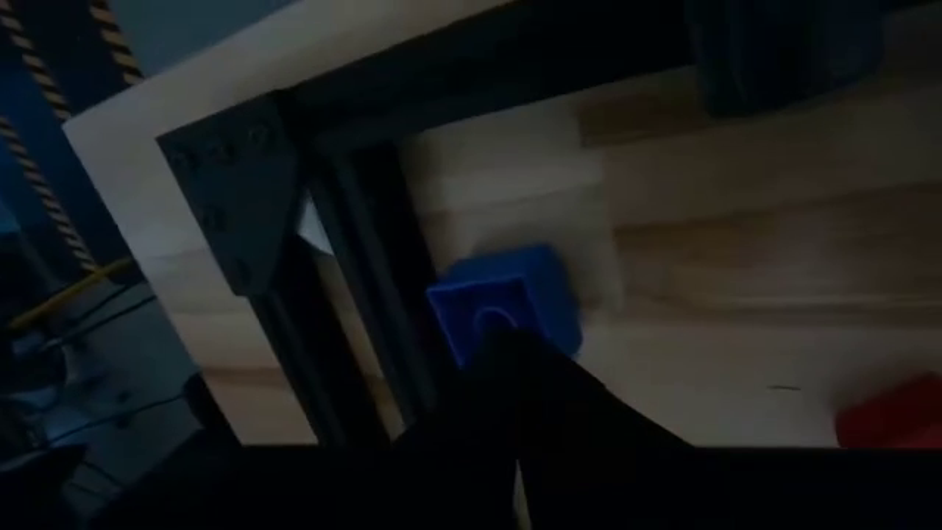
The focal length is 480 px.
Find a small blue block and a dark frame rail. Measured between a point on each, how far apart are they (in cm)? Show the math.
Small blue block: at (502, 299), depth ≈ 12.5 cm
Dark frame rail: at (361, 234), depth ≈ 13.8 cm
Offset in the image plane ≈ 4.4 cm
Depth offset = 13.8 - 12.5 = 1.3 cm
Straight-line distance = √(offset in the image plane² + depth offset²) = √(4.4² + 1.3²) = 4.6 cm
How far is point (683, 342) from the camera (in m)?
0.128
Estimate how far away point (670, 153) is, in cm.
10.9
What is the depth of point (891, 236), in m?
0.097
